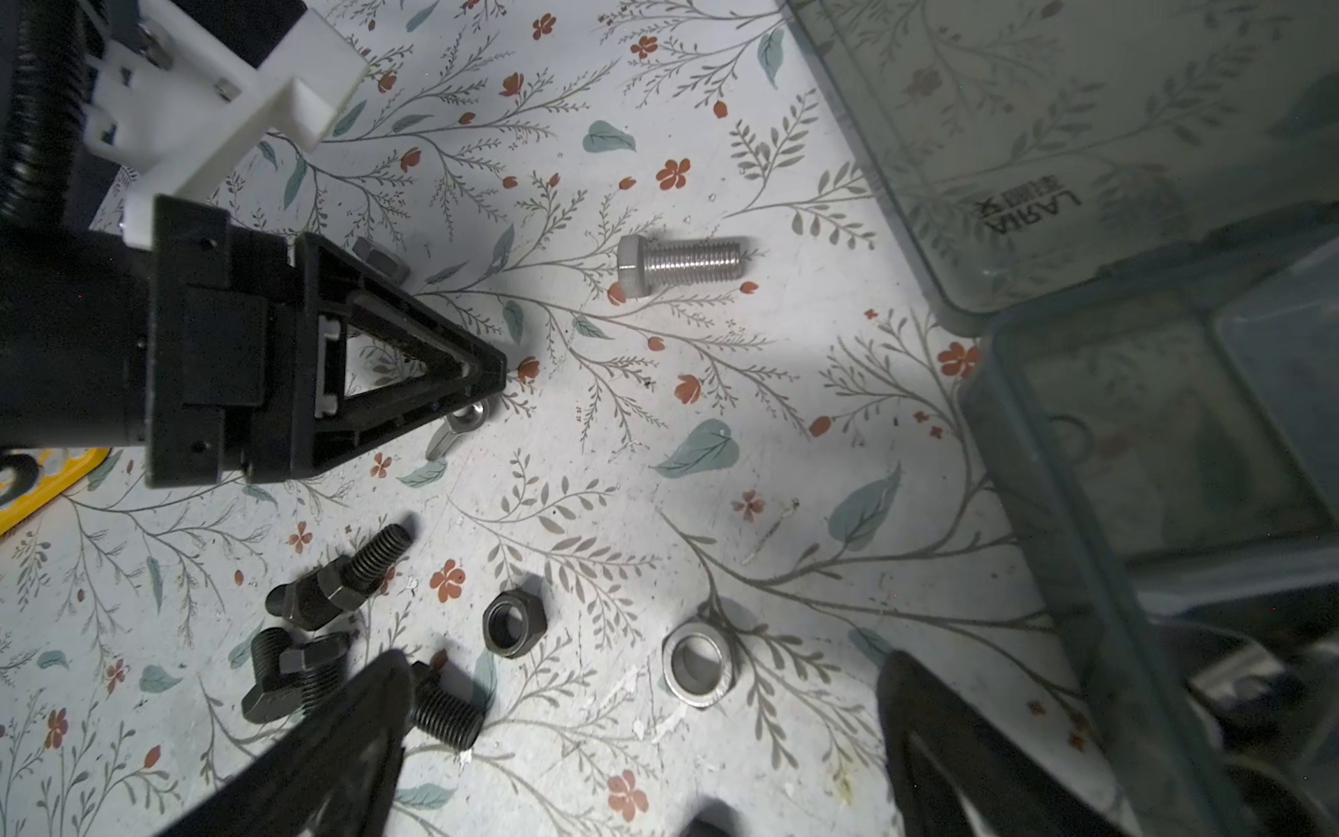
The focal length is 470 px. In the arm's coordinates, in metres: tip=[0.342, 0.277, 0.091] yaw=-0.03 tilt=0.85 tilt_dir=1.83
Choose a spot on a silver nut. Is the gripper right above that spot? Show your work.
Silver nut: pixel (699, 668)
Spot straight below the gripper: (702, 639)
Error right in the image ~ -0.002 m
Error up in the image ~ -0.009 m
Image right, in the arm's axes = (cos(yaw), sin(yaw)) = (cos(-0.03), sin(-0.03)) = (1.000, -0.030)
Image up, in the arm's axes = (-sin(yaw), cos(yaw)) = (0.030, 1.000)
Move = error right * image right + error up * image up = -0.002 * (1.000, -0.030) + (-0.009) * (0.030, 1.000) = (-0.002, -0.009) m
Goal = tip + move = (0.342, 0.277) + (-0.002, -0.009) = (0.340, 0.268) m
Length of the move = sqrt((-0.002)**2 + (-0.009)**2) = 0.009 m
Lined up (within 0.02 m)? 0.009 < 0.02, so yes
